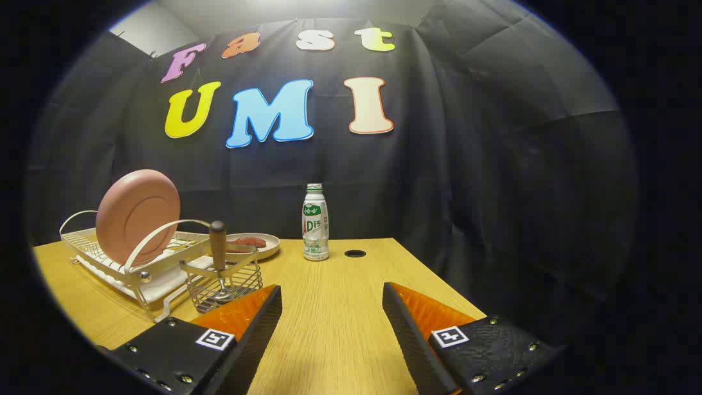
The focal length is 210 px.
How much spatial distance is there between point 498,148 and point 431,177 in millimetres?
290

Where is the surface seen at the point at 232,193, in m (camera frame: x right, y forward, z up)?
(-0.418, 0.663, 0.017)

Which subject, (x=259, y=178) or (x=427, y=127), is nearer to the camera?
(x=259, y=178)

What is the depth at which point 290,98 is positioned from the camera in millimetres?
683

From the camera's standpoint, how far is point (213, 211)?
652mm

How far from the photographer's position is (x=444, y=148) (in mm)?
738

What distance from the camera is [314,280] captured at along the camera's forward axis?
0.352 metres

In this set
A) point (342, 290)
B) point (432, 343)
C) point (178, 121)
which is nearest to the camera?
point (432, 343)

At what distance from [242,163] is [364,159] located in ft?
1.406

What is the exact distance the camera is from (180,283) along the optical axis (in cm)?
22.2

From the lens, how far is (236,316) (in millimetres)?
86

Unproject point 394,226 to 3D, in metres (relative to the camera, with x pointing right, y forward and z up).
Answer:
(0.153, 0.721, -0.116)

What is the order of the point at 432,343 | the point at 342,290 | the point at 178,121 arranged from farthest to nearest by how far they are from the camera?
the point at 178,121 → the point at 342,290 → the point at 432,343

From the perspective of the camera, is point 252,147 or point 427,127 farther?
point 427,127

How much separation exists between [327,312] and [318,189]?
0.302 meters

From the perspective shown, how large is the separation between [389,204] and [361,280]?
407 millimetres

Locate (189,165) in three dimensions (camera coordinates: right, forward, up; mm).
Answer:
(-626, 642, 154)

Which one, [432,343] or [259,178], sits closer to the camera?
[432,343]

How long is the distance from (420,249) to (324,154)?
0.521 meters

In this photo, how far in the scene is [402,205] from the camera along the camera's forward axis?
2.382 feet

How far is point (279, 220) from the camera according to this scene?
2.212ft

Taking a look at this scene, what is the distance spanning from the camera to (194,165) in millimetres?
645

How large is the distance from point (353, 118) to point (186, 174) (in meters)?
0.689
